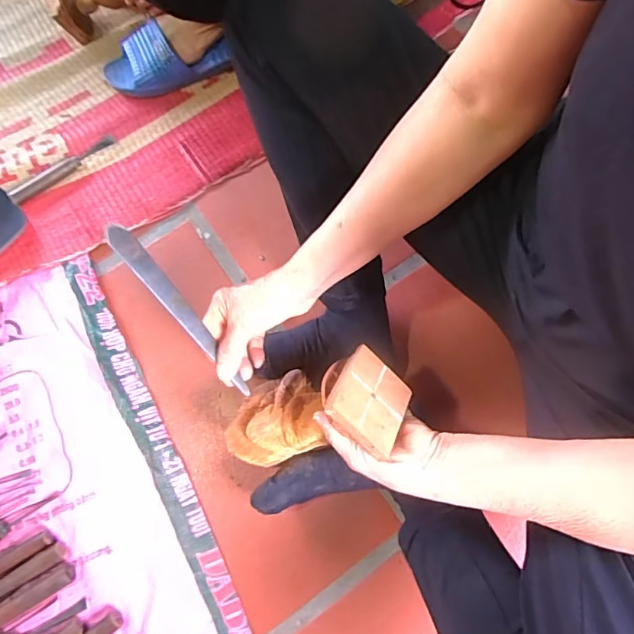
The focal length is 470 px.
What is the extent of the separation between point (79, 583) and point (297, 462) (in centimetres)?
28.8

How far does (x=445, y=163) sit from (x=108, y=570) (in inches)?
21.89

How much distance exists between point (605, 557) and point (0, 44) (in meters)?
1.028

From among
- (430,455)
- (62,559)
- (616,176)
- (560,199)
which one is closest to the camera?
(616,176)

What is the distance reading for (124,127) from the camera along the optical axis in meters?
0.709

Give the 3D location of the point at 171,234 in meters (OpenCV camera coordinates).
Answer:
(-0.206, -0.116, 0.671)

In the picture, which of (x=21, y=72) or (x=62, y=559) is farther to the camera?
(x=21, y=72)

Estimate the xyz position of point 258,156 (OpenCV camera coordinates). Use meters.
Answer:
(-0.085, -0.232, 0.689)

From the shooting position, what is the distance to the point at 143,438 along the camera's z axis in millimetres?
571

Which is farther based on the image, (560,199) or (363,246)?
(363,246)

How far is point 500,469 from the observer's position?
36.5cm

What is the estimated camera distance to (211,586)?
0.535 meters

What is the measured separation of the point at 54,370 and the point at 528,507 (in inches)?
21.94

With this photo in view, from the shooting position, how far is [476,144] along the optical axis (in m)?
0.356

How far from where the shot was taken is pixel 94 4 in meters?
0.725

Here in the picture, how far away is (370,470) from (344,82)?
1.135 ft

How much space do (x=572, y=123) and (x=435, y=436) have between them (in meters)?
0.270

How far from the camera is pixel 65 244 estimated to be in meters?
0.657

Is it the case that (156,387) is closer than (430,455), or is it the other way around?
(430,455)

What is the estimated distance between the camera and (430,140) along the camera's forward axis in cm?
36.5

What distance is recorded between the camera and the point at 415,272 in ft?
2.076

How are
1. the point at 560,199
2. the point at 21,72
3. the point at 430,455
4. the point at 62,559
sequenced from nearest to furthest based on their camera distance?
the point at 560,199 → the point at 430,455 → the point at 62,559 → the point at 21,72

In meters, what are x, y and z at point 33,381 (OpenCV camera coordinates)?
(-0.360, 0.082, 0.604)
